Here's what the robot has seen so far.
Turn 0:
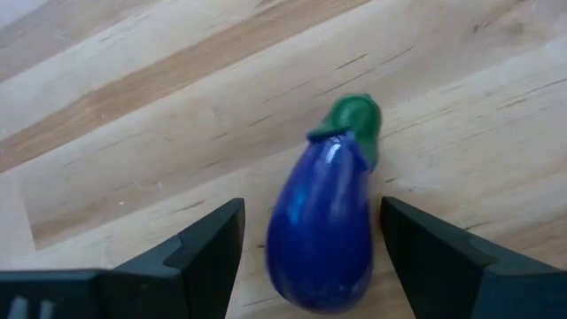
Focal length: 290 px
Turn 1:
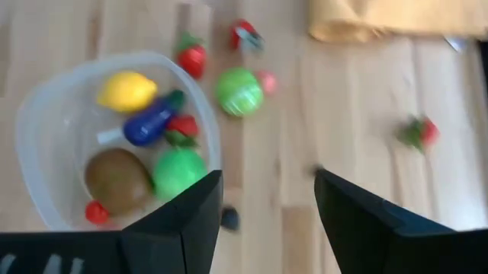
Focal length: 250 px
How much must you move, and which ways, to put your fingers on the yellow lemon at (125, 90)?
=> 0.132 metres to the left, 0.014 metres up, 0.147 metres forward
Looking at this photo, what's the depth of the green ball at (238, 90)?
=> 0.254 metres
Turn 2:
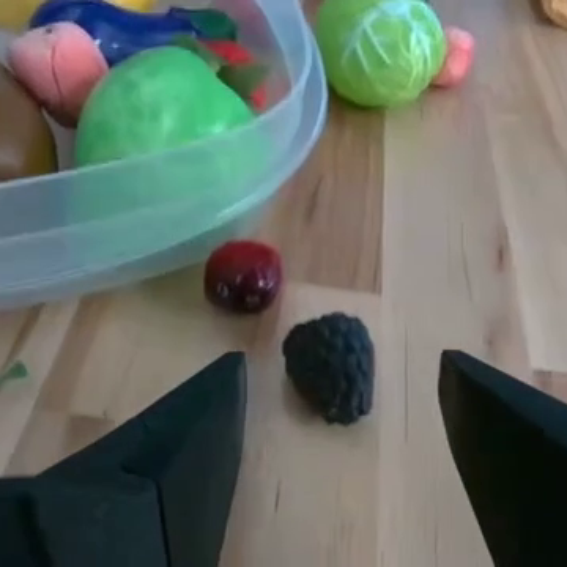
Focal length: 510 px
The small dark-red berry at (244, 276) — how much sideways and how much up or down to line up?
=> 0.026 metres to the left, 0.009 metres up
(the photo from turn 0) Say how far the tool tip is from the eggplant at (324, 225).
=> 0.023 metres
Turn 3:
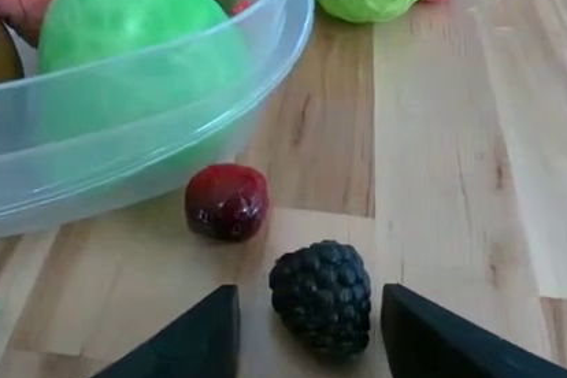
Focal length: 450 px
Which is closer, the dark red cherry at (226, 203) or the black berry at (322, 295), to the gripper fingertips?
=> The black berry
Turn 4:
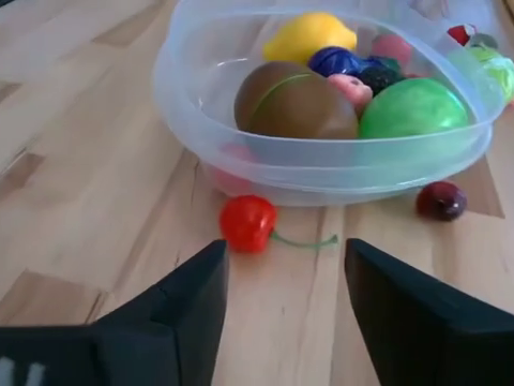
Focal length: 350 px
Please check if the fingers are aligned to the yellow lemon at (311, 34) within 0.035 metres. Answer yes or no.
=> No
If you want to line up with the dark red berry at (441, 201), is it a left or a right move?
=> Right
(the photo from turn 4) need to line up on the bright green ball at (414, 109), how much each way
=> 0.063 metres to the right, 0.035 metres up
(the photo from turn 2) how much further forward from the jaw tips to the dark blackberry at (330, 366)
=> 0.014 metres
